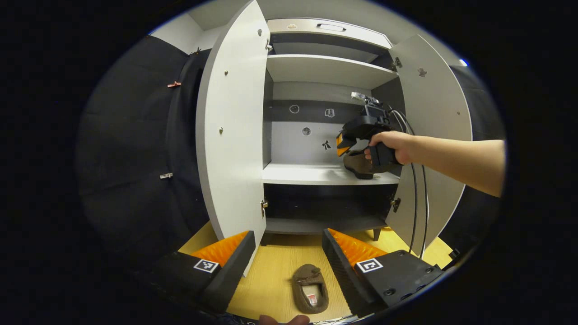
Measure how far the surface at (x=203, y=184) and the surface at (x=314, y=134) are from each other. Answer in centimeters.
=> 56.1 cm
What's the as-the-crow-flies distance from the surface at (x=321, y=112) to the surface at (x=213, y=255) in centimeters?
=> 67.4 cm
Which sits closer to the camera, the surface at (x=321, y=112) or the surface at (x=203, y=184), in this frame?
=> the surface at (x=203, y=184)
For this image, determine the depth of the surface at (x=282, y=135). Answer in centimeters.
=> 64.3 cm
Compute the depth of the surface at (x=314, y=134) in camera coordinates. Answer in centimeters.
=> 63.9 cm
